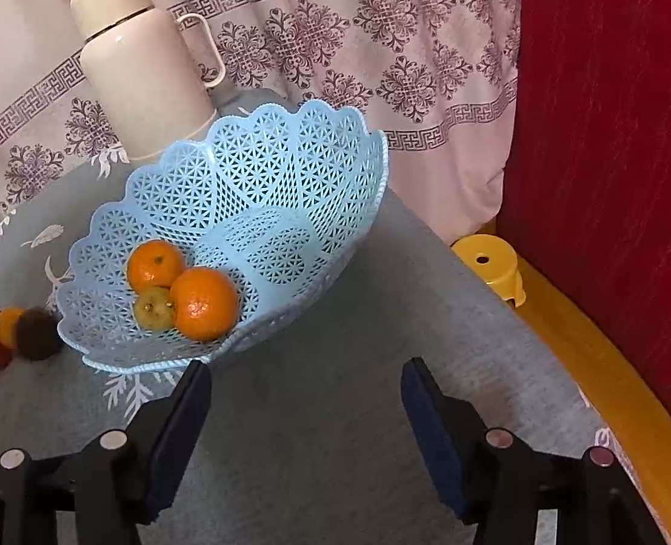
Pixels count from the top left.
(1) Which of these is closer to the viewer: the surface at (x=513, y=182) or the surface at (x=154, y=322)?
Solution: the surface at (x=154, y=322)
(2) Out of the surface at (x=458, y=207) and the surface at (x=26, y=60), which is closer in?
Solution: the surface at (x=26, y=60)
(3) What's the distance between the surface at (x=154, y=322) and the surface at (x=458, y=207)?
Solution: ~0.902 m
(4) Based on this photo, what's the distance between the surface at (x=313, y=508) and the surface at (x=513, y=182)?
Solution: ~1.067 m
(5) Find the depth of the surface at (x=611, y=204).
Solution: ~0.691 m
